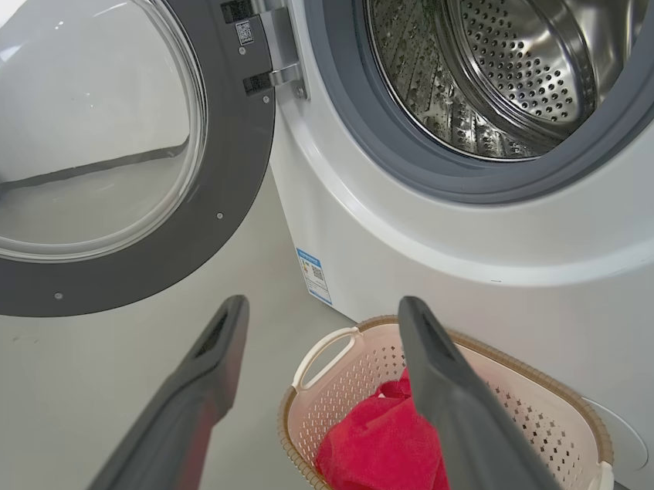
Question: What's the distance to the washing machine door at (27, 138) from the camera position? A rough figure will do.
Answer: 38 cm

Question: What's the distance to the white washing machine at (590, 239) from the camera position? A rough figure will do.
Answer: 31 cm

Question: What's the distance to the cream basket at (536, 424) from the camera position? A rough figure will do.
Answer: 41 cm

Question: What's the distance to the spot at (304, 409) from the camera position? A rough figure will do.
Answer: 45 cm

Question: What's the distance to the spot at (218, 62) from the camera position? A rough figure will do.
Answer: 42 cm

